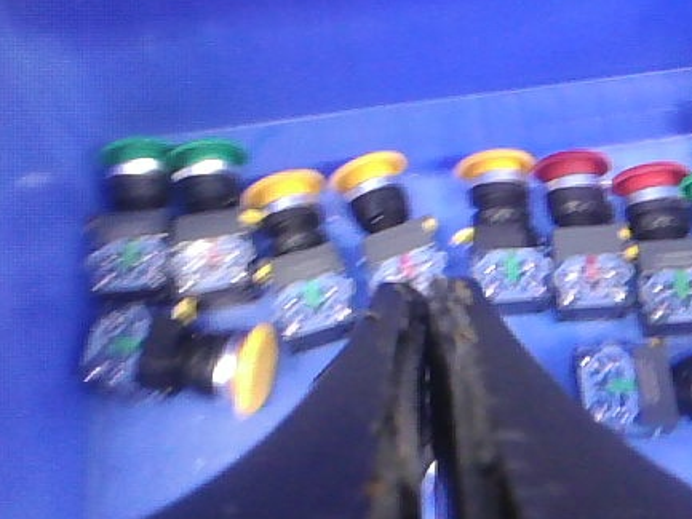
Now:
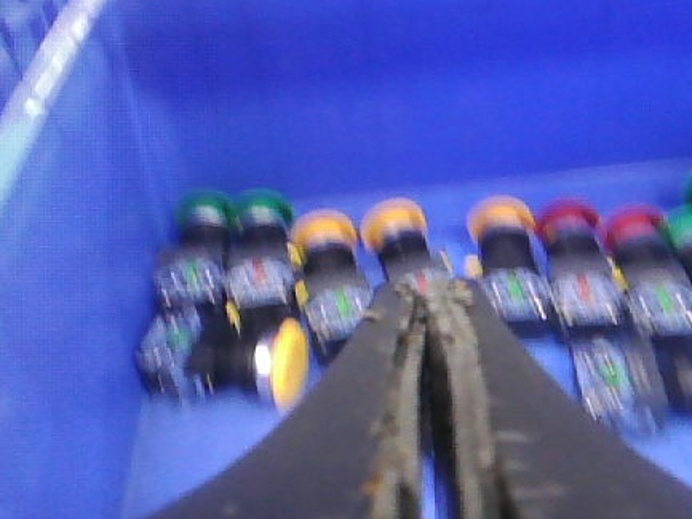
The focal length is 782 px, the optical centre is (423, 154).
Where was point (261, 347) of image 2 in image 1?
[220, 360]
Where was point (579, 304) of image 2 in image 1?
[584, 287]
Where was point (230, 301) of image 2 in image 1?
[182, 289]
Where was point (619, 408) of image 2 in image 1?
[624, 427]
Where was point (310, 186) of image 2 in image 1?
[265, 109]
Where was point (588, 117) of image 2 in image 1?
[605, 26]
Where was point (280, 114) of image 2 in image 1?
[218, 43]
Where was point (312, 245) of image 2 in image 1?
[273, 206]
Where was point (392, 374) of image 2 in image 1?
on the gripper
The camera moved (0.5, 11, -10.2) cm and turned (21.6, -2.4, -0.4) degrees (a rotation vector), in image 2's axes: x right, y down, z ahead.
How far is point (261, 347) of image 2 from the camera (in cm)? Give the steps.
Match in image 1: (220, 360)
Lens distortion: small
With the camera's turn undone = (220, 360) rotated by (-21.6, 2.4, 0.4) degrees = (216, 723)
Disparity in y = 723 - 347 = 376 px
Pixels from centre = 723 - 154 = 569 px
Depth = (focal length × move down - pixels from centre × move ahead) / disparity = (782 × 11 - 569 × (-10.2)) / 376 = (8602 - (-5803.8)) / 376 = 14405.8 / 376 = 38.3 cm
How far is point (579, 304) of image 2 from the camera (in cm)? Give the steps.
Match in image 1: (584, 287)
Lens distortion: small
With the camera's turn undone = (584, 287) rotated by (-21.6, 2.4, 0.4) degrees = (644, 634)
Disparity in y = 634 - 304 = 330 px
Pixels from centre = 634 - 154 = 480 px
Depth = (focal length × move down - pixels from centre × move ahead) / disparity = (782 × 11 - 480 × (-10.2)) / 330 = (8602 - (-4896)) / 330 = 13498 / 330 = 40.9 cm
